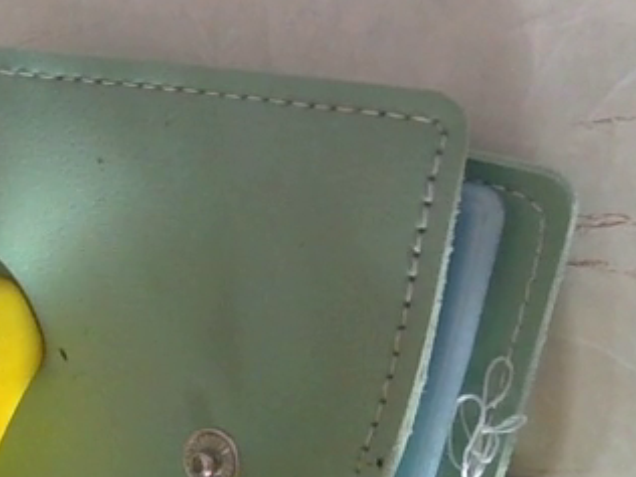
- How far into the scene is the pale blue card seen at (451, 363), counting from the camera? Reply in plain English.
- Looks like 9.9 cm.
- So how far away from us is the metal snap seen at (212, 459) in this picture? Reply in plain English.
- Close to 10.4 cm.
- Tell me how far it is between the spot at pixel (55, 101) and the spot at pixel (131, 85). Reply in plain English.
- Somewhere around 1.3 cm.
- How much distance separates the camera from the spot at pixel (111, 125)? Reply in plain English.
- Maybe 10.5 cm.
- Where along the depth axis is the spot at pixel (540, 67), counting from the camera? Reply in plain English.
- About 10.1 cm from the camera.
